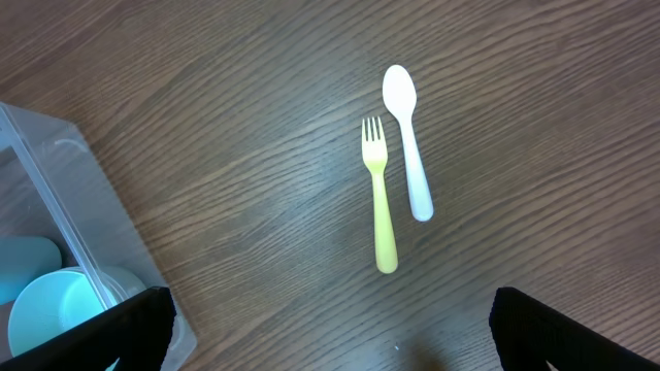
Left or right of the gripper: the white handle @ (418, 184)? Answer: right
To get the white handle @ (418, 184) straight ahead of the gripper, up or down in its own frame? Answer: down
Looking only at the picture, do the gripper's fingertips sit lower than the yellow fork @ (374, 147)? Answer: yes
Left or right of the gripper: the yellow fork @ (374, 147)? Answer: right
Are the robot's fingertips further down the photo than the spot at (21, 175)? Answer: yes
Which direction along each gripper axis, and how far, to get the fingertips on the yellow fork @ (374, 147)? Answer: right: 4.8 cm; down: 3.9 cm; forward: 26.2 cm
